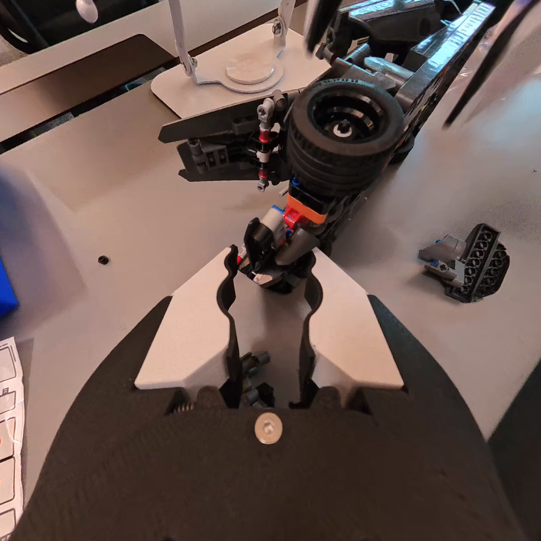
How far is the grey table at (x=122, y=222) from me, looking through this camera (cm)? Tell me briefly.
From where the picture was taken, the grey table at (x=122, y=222) is about 22.0 cm away.
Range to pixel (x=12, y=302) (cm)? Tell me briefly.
The camera is separated from pixel (x=12, y=302) by 18.2 cm.
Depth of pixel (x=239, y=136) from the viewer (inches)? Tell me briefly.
Pixel (x=239, y=136) lies at roughly 5.9 in from the camera.
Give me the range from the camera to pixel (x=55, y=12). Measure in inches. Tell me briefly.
From where the picture was taken, pixel (x=55, y=12) is about 29.2 in away.
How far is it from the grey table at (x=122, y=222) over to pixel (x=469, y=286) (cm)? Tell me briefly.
The vector from the grey table at (x=122, y=222) to pixel (x=469, y=286) has a length of 30.7 cm.
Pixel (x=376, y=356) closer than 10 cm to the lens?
Yes
